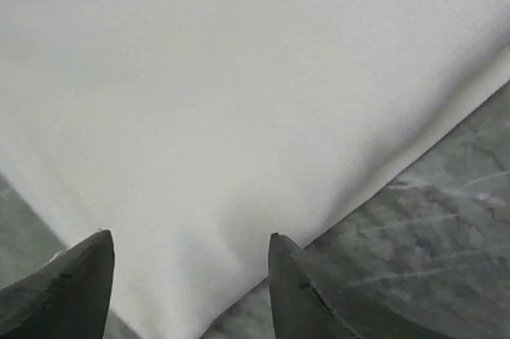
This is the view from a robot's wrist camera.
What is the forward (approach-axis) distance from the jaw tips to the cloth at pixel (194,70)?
The cloth at pixel (194,70): 8.4cm.
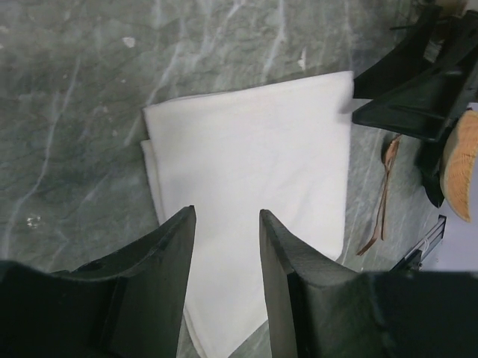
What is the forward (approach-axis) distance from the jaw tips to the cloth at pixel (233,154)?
The cloth at pixel (233,154): 10.4cm.
